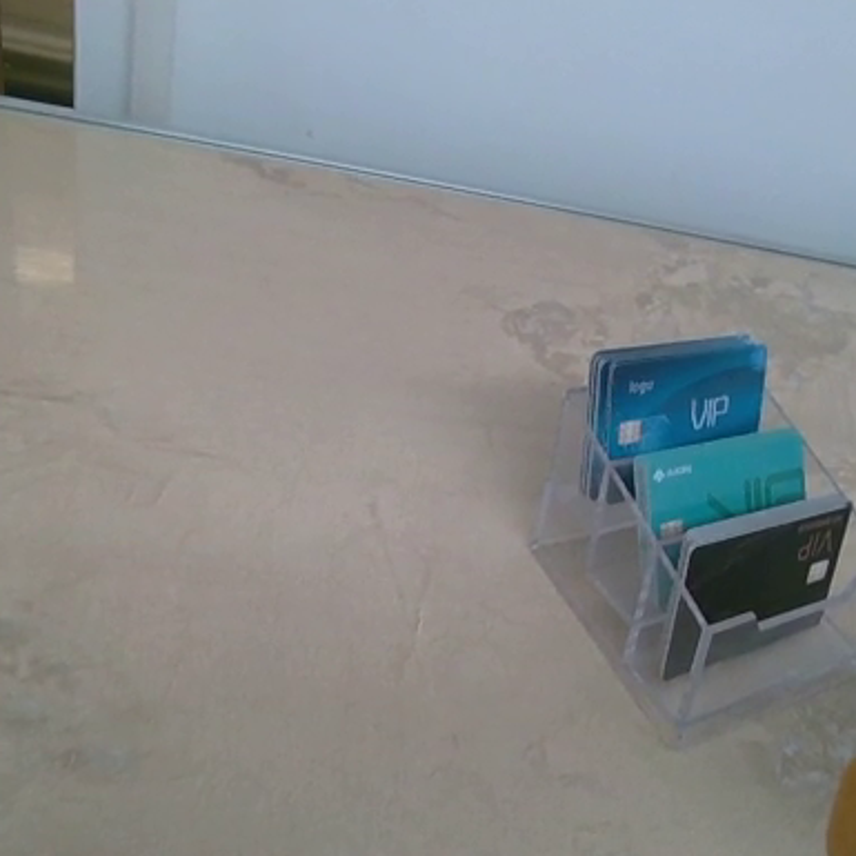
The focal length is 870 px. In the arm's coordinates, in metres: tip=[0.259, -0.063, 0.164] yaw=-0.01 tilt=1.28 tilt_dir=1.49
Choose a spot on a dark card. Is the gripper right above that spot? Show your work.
Dark card: at (761, 581)
Where the gripper would land: below the picture
Offset right in the picture ≈ 0.166 m
Offset up in the picture ≈ 0.162 m
Picture right, in the arm's axes = (cos(yaw), sin(yaw)) = (cos(-0.01), sin(-0.01)) = (1.000, -0.010)
Picture up, in the arm's axes = (-sin(yaw), cos(yaw)) = (0.010, 1.000)
Move = offset right * picture right + offset up * picture up = 0.166 * (1.000, -0.010) + 0.162 * (0.010, 1.000) = (0.168, 0.160) m
New position = tip + move = (0.259, -0.063) + (0.168, 0.160) = (0.427, 0.097) m
Length of the move = sqrt(0.168^2 + 0.160^2) = 0.232 m
Lined up (within 0.02 m)? 0.232 >= 0.02, so no
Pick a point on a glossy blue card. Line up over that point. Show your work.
Glossy blue card: at (683, 414)
Where the gripper would land: below the picture
Offset right in the picture ≈ 0.141 m
Offset up in the picture ≈ 0.223 m
Picture right, in the arm's axes = (cos(yaw), sin(yaw)) = (cos(-0.01), sin(-0.01)) = (1.000, -0.010)
Picture up, in the arm's axes = (-sin(yaw), cos(yaw)) = (0.010, 1.000)
Move = offset right * picture right + offset up * picture up = 0.141 * (1.000, -0.010) + 0.223 * (0.010, 1.000) = (0.143, 0.222) m
New position = tip + move = (0.259, -0.063) + (0.143, 0.222) = (0.402, 0.159) m
Length of the move = sqrt(0.143^2 + 0.222^2) = 0.264 m
Lined up to begin with (within 0.02 m)? 0.264 >= 0.02, so no
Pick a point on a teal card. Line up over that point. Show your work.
Teal card: at (723, 492)
Where the gripper would land: below the picture
Offset right in the picture ≈ 0.153 m
Offset up in the picture ≈ 0.193 m
Picture right, in the arm's axes = (cos(yaw), sin(yaw)) = (cos(-0.01), sin(-0.01)) = (1.000, -0.010)
Picture up, in the arm's axes = (-sin(yaw), cos(yaw)) = (0.010, 1.000)
Move = offset right * picture right + offset up * picture up = 0.153 * (1.000, -0.010) + 0.193 * (0.010, 1.000) = (0.155, 0.191) m
New position = tip + move = (0.259, -0.063) + (0.155, 0.191) = (0.414, 0.128) m
Length of the move = sqrt(0.155^2 + 0.191^2) = 0.246 m
Lined up to begin with (within 0.02 m)? 0.246 >= 0.02, so no
